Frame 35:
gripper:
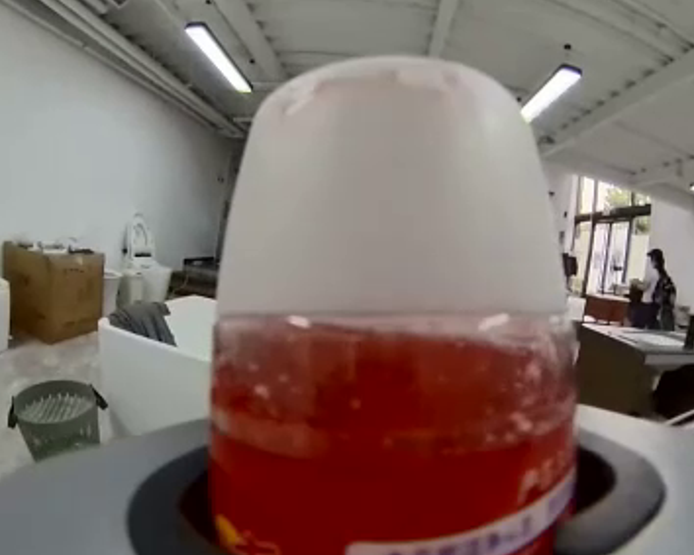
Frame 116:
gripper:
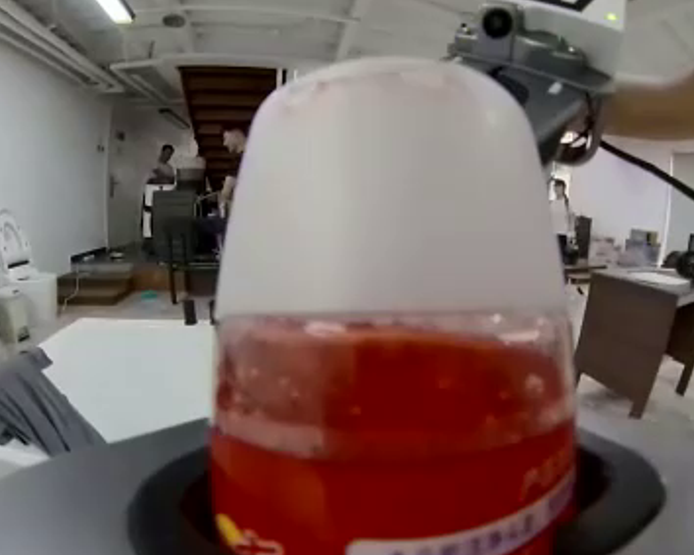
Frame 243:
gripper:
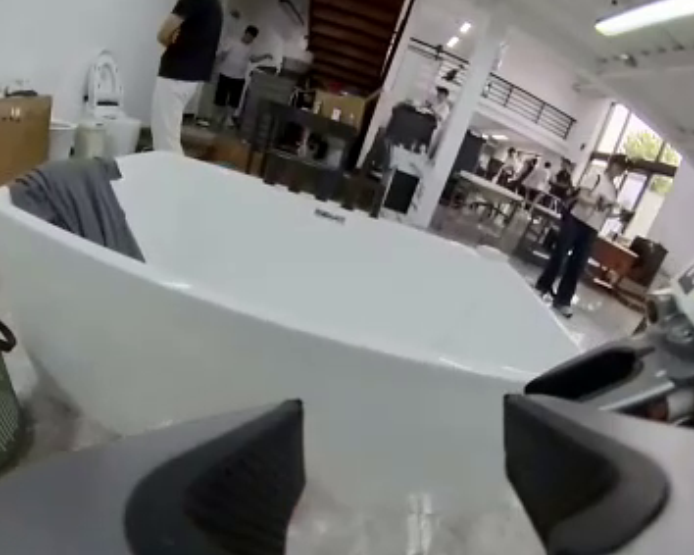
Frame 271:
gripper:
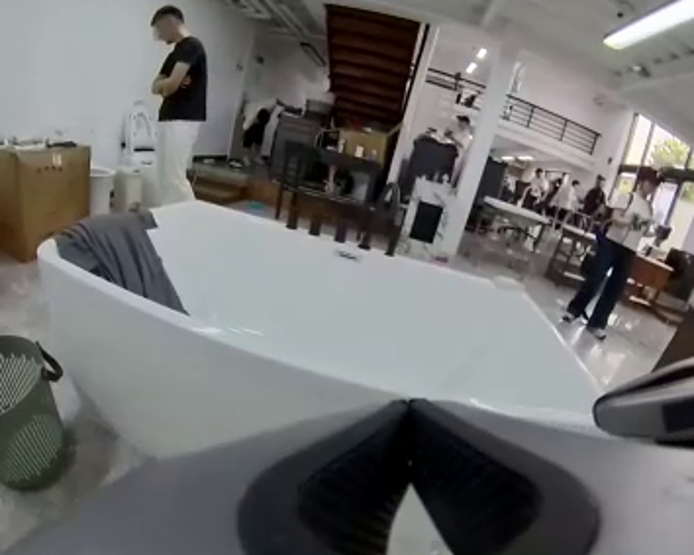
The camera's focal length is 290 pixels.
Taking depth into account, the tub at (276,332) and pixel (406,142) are 3.13 m apart.
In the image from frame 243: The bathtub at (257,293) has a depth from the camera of 1.09 m.
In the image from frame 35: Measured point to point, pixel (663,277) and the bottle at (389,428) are 3.43 m apart.
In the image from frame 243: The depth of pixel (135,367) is 0.52 m.
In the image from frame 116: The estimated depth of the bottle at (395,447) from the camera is 0.04 m.
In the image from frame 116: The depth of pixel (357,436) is 0.05 m.
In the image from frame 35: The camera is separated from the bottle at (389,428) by 0.04 m.
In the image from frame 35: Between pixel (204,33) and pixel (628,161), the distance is 5.50 m.
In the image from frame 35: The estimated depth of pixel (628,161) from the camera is 3.03 m.
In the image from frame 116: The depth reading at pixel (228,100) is 3.58 m.
